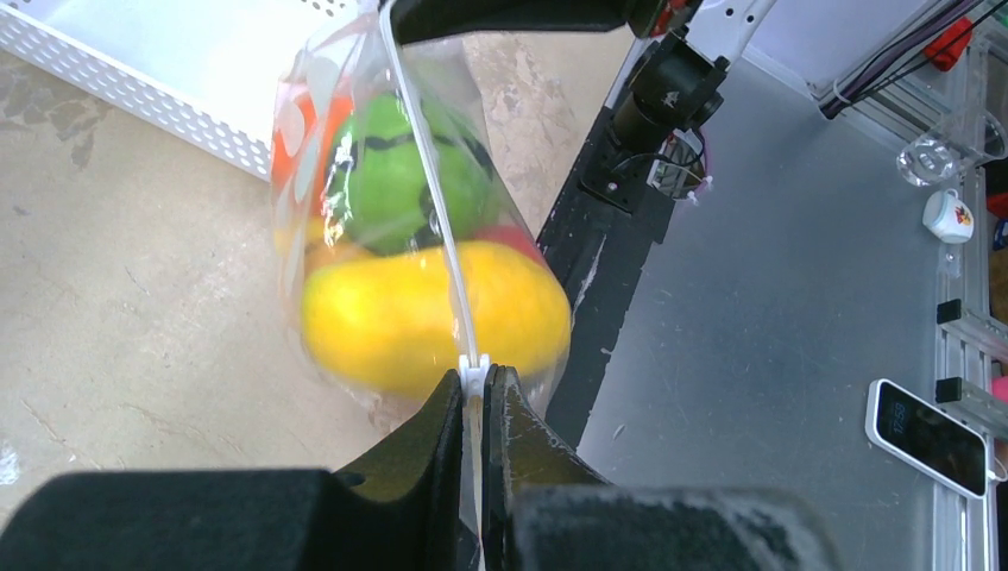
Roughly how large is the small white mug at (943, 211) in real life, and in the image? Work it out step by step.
Actual size: about 7.5 cm
Endpoints: (929, 197), (970, 238)
Size in pixels = sqrt((970 - 929)^2 + (238 - 197)^2) = 58 px
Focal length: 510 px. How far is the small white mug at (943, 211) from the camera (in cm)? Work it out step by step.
Distance from the camera = focal length * actual size / size in pixels = 510 * 7.5 / 58 = 65.9 cm
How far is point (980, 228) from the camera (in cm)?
74.1
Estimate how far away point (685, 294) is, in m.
0.545
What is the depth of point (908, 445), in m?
0.549
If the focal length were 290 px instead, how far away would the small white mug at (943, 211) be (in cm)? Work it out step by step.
Distance from the camera = focal length * actual size / size in pixels = 290 * 7.5 / 58 = 37.5 cm
